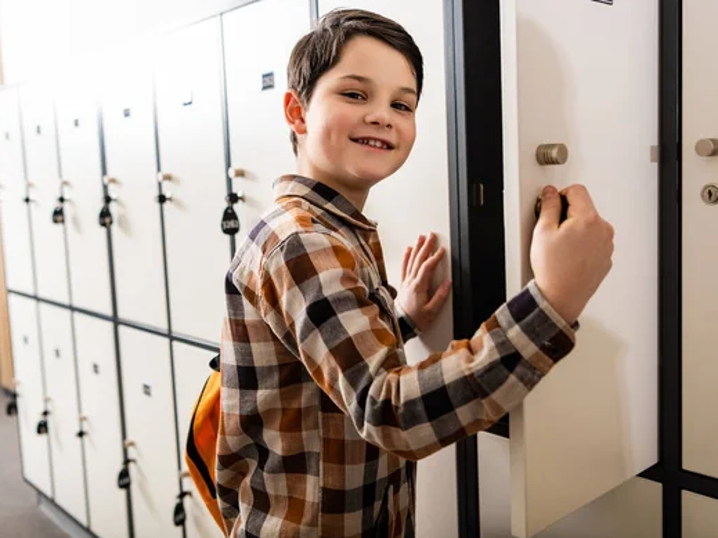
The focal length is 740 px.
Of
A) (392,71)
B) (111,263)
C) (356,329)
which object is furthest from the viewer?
(111,263)

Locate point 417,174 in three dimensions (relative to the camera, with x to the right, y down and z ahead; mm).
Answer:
(107, -173, 1369)

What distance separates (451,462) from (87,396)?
1.80 metres

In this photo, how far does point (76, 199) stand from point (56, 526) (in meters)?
1.50

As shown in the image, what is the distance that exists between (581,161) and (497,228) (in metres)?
0.22

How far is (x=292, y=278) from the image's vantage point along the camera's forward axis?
903 mm

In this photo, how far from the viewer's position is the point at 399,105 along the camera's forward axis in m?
1.07

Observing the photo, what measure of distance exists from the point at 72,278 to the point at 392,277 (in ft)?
5.83

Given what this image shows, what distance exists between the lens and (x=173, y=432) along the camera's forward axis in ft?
7.74

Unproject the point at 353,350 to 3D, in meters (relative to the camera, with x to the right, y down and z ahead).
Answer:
(-0.01, 0.09, 0.86)

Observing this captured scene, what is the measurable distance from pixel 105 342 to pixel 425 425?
6.74ft

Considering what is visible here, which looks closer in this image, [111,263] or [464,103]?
[464,103]

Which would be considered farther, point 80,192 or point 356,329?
point 80,192

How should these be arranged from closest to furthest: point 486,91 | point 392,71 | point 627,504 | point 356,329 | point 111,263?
point 356,329 < point 392,71 < point 486,91 < point 627,504 < point 111,263

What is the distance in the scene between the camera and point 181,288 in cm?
221

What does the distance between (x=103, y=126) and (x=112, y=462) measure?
1.22 metres

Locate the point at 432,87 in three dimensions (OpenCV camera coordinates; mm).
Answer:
(128, -317, 1303)

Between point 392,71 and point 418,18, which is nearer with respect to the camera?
point 392,71

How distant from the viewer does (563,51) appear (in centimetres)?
104

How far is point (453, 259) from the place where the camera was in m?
1.29

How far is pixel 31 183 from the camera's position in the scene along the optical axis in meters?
3.07

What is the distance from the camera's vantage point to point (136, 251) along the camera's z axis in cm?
241

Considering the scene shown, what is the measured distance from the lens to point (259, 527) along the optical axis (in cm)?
108
